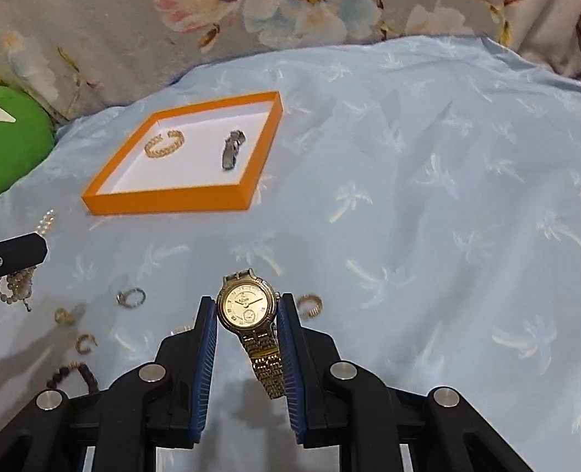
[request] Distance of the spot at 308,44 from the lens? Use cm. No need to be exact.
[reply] 51 cm
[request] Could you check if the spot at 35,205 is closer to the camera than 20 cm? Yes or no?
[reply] no
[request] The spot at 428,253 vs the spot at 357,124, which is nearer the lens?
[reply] the spot at 428,253
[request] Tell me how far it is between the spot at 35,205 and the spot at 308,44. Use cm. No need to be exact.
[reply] 52 cm
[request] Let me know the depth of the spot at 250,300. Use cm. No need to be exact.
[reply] 12 cm
